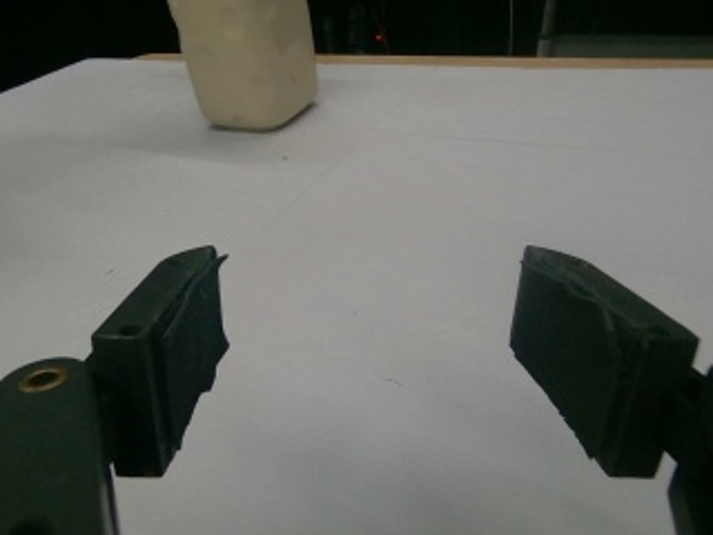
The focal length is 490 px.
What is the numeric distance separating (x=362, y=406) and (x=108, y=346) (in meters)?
0.109

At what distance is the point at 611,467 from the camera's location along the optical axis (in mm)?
79

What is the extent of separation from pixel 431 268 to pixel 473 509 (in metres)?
0.106

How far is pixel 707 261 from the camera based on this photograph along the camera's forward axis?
204 mm

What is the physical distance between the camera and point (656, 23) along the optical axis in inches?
52.14

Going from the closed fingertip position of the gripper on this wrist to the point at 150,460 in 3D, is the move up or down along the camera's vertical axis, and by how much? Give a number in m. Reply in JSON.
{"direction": "down", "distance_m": 0.022}

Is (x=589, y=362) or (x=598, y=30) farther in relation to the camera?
(x=598, y=30)

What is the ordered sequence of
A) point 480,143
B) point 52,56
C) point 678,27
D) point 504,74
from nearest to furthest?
point 480,143, point 504,74, point 52,56, point 678,27

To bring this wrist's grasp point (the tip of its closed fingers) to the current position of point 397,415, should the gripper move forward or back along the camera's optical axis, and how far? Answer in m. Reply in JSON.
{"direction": "forward", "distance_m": 0.049}

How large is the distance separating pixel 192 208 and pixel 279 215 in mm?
58

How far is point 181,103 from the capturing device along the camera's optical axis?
0.446 m

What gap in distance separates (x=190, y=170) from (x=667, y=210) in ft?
0.913

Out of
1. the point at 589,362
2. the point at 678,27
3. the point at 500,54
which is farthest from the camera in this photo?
the point at 500,54

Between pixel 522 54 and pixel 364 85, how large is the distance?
1.313 metres

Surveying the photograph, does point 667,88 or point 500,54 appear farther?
point 500,54

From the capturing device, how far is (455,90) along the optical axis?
390 millimetres

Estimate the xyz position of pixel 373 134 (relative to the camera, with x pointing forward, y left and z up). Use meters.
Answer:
(0.338, -0.011, 0.092)

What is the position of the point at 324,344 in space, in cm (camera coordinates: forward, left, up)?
(18.9, 1.3, -3.0)

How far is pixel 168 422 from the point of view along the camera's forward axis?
0.249 ft

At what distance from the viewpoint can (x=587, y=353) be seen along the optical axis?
0.271 feet

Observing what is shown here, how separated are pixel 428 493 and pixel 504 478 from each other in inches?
0.89

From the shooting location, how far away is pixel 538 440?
151 millimetres

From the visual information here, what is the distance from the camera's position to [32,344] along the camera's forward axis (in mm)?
204

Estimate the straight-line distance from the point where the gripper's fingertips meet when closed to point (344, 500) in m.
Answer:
0.066

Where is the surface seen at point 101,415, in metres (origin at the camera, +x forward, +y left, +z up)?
(0.071, 0.039, -0.022)

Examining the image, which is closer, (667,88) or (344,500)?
(344,500)

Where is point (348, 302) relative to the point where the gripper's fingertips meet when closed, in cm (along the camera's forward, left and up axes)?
(9.4, 0.6, -0.6)
